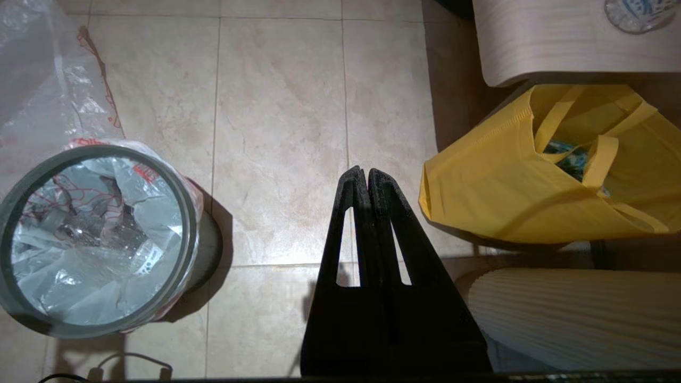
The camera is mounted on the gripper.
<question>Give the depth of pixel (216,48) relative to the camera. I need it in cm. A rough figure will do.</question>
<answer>~83 centimetres.</answer>
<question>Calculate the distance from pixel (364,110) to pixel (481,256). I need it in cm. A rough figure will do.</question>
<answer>~44 centimetres.</answer>
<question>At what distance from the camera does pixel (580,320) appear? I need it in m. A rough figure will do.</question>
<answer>~0.41 metres.</answer>
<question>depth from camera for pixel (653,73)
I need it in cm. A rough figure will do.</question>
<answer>~46 centimetres.</answer>
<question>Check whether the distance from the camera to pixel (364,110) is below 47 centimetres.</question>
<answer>No.</answer>
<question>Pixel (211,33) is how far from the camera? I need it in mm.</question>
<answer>~834 millimetres.</answer>
